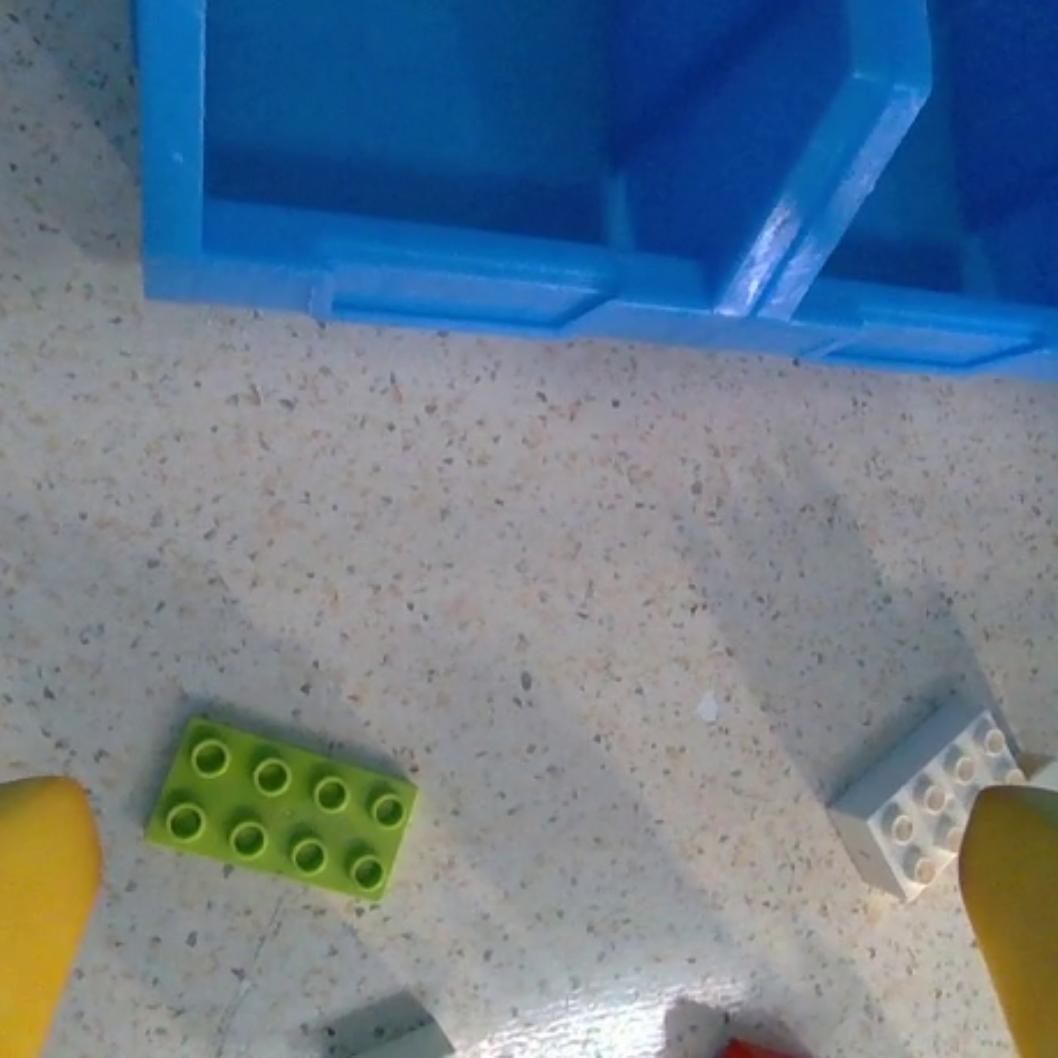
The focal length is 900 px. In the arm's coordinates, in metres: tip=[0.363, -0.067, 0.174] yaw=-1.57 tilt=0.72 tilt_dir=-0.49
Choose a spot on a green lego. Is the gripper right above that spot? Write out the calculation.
Green lego: pixel (252, 802)
Where the gripper would land: (297, 713)
Error right in the image ≈ -0.011 m
Error up in the image ≈ -0.022 m
Image right, in the arm's axes = (cos(yaw), sin(yaw)) = (cos(-1.57), sin(-1.57)) = (0.001, -1.000)
Image up, in the arm's axes = (-sin(yaw), cos(yaw)) = (1.000, 0.001)
Move = error right × image right + error up × image up = -0.011 × (0.001, -1.000) + (-0.022) × (1.000, 0.001) = (-0.022, 0.011) m
Goal = tip + move = (0.363, -0.067) + (-0.022, 0.011) = (0.341, -0.056) m
Distance to move = √((-0.022)² + 0.011²) = 0.025 m
Lined up (within 0.02 m)? 0.025 ≥ 0.02, so no
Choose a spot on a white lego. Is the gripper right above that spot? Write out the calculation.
White lego: pixel (899, 821)
Where the gripper would land: (297, 713)
Error right in the image ≈ 0.187 m
Error up in the image ≈ -0.037 m
Image right, in the arm's axes = (cos(yaw), sin(yaw)) = (cos(-1.57), sin(-1.57)) = (0.001, -1.000)
Image up, in the arm's axes = (-sin(yaw), cos(yaw)) = (1.000, 0.001)
Move = error right × image right + error up × image up = 0.187 × (0.001, -1.000) + (-0.037) × (1.000, 0.001) = (-0.037, -0.187) m
Goal = tip + move = (0.363, -0.067) + (-0.037, -0.187) = (0.326, -0.254) m
Distance to move = √((-0.037)² + (-0.187)²) = 0.191 m
Lined up (within 0.02 m)? 0.191 ≥ 0.02, so no
